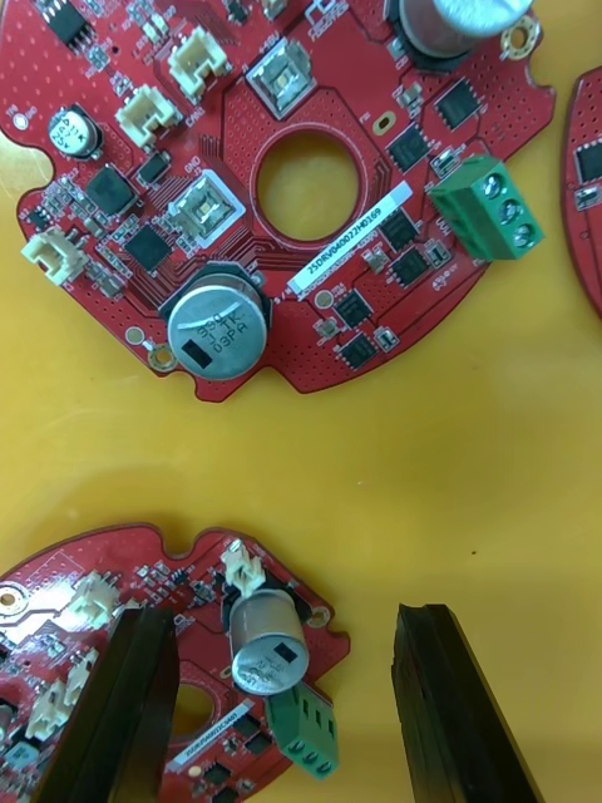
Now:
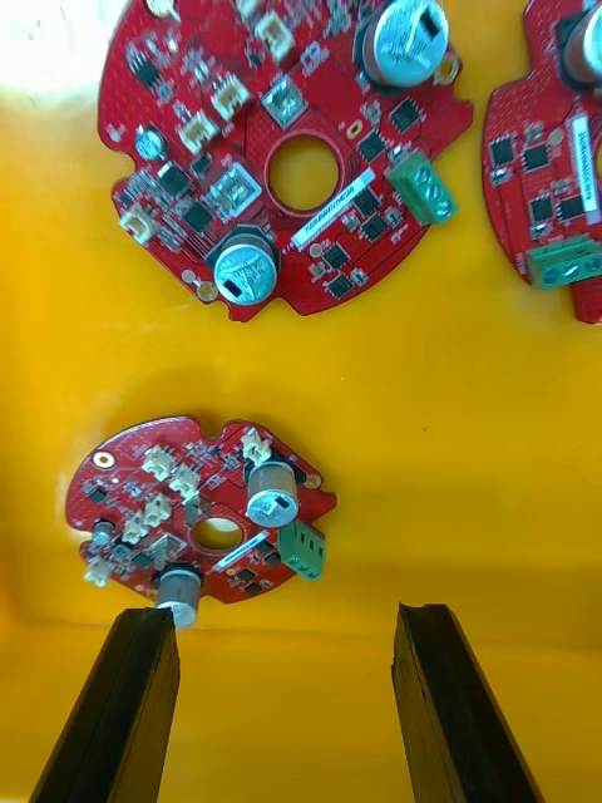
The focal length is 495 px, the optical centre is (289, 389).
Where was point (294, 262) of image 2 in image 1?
[291, 317]
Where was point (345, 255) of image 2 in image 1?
[366, 307]
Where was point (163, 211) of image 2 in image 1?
[96, 238]
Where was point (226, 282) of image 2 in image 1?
[187, 345]
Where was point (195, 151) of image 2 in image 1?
[142, 144]
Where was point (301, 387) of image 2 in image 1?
[300, 493]
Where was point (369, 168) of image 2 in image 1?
[404, 181]
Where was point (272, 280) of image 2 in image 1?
[260, 341]
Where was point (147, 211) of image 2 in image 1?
[71, 238]
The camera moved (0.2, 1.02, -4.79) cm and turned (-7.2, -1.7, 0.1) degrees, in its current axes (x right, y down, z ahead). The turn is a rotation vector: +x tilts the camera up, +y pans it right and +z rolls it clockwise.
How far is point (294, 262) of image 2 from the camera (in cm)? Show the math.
In image 1: (291, 317)
Lens distortion: small
With the camera's turn undone = (291, 317) rotated by (7.2, 1.7, -0.1) degrees = (306, 252)
Parallax in x = 306 - 294 = 12 px
Pixels from centre = 306 - 289 = 17 px
Depth = (focal length * move right - pixels from centre * move ahead) / parallax = (495 * 0.2 - 17 * (-4.79)) / 12 = (99 - (-81.43)) / 12 = 180.43 / 12 = 15.0 cm
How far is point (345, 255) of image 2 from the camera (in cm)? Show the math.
In image 1: (366, 307)
Lens distortion: small
With the camera's turn undone = (366, 307) rotated by (7.2, 1.7, -0.1) degrees = (383, 241)
Parallax in x = 383 - 345 = 38 px
Pixels from centre = 383 - 289 = 94 px
Depth = (focal length * move right - pixels from centre * move ahead) / parallax = (495 * 0.2 - 94 * (-4.79)) / 38 = (99 - (-450.26)) / 38 = 549.26 / 38 = 14.5 cm
